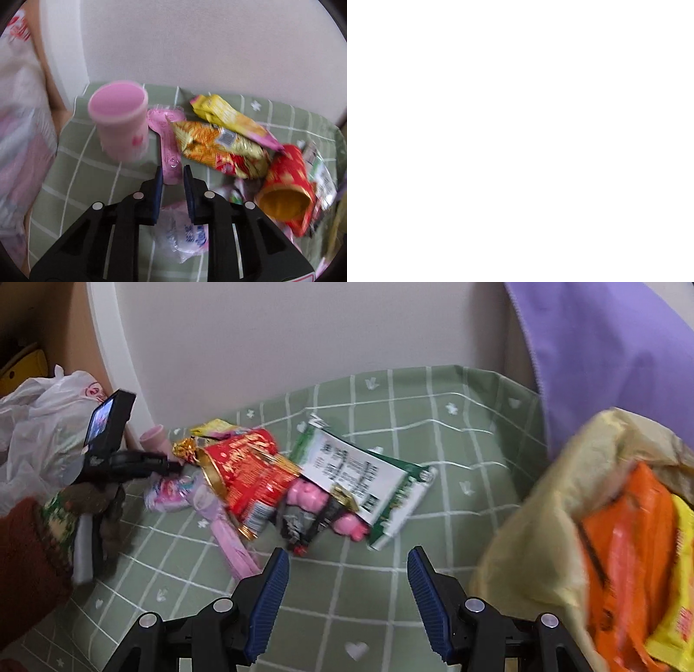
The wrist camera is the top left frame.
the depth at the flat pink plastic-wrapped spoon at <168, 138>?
Looks like 138 mm.
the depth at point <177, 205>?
Looks like 106 mm.
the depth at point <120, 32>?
Looks like 119 mm.
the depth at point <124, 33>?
Looks like 121 mm.
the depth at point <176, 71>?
Looks like 162 mm.
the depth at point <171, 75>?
Looks like 168 mm.
